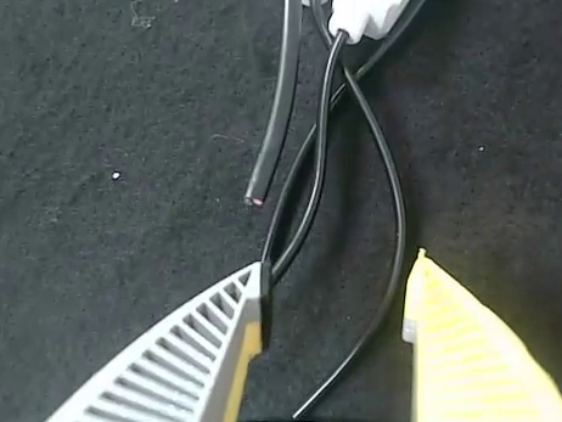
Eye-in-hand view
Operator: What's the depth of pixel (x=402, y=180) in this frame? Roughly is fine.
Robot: 15 cm.
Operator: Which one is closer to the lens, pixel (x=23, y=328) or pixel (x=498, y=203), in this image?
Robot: Pixel (x=498, y=203).
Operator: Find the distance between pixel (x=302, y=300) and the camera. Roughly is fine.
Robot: 16 cm.
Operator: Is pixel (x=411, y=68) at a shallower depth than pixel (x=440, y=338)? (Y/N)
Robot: N.
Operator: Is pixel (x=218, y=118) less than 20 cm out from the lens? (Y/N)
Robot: Y.
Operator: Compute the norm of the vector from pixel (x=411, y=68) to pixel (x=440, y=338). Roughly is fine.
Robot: 9 cm.
